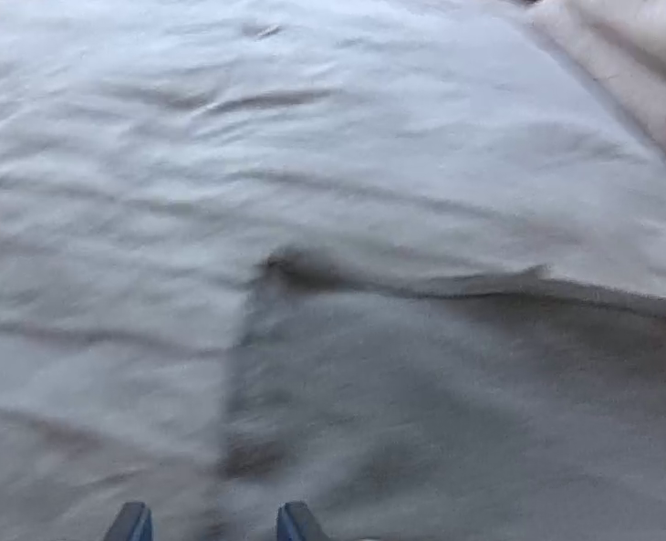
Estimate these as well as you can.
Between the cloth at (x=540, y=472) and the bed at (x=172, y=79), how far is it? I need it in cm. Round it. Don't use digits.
Forty-four centimetres

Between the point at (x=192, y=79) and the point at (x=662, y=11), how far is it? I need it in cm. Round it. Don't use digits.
Fifty-two centimetres

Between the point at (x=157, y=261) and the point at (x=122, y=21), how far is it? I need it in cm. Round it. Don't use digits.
Forty-nine centimetres

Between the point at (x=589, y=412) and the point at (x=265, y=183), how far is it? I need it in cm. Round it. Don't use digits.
Twenty-three centimetres

